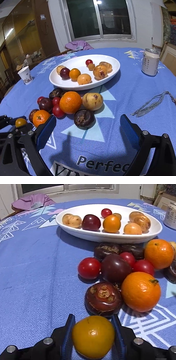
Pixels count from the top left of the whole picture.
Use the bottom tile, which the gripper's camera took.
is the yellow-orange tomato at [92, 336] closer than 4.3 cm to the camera no
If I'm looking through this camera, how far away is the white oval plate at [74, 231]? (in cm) 20.8 cm
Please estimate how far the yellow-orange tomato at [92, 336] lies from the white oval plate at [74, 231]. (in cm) 17.4 cm
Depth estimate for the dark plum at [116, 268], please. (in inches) 5.6 in
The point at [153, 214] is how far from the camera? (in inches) 16.8 in
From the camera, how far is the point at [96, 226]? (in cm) 24.0 cm
